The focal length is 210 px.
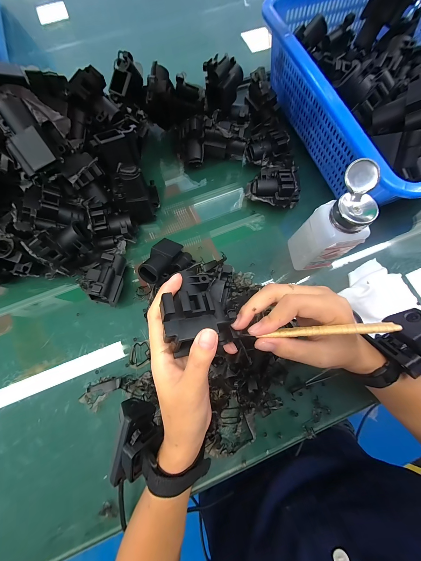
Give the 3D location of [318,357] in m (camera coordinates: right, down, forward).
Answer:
(0.085, 0.060, 0.163)

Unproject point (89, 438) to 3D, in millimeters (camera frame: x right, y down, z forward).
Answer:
(-155, 203, 267)

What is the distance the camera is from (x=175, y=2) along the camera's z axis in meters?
0.758

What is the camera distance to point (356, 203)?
0.217 m

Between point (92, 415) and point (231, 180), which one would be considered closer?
point (92, 415)

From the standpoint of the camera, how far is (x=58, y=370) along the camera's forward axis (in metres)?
0.872

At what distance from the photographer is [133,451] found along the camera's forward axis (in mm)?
187

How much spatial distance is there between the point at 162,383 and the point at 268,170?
359mm

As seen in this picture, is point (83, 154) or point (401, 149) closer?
point (401, 149)

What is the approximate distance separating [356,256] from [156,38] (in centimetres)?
118.1

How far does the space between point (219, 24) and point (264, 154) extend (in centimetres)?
88.1

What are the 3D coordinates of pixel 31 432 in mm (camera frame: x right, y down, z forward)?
(-232, 197, 269)

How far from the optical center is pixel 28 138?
24.1 centimetres

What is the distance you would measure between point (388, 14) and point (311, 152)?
0.232 meters

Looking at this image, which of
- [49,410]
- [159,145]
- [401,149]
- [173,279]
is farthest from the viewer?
[159,145]

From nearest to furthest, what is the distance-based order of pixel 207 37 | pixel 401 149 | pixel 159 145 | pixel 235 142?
1. pixel 401 149
2. pixel 235 142
3. pixel 159 145
4. pixel 207 37

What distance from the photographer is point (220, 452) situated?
262 mm

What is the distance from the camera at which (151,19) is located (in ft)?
2.614

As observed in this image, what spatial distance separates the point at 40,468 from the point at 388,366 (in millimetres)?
418

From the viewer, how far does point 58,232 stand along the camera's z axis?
0.897 feet

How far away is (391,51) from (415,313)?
1.317ft

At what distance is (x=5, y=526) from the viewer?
0.246 m

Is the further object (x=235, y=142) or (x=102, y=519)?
(x=235, y=142)
